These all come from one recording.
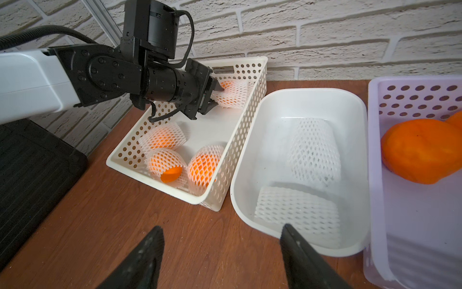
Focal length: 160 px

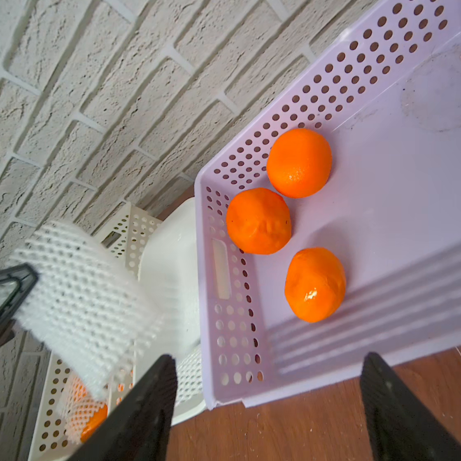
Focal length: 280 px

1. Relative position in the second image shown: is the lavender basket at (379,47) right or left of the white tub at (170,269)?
right
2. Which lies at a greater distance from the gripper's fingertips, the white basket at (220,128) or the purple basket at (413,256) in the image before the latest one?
the white basket
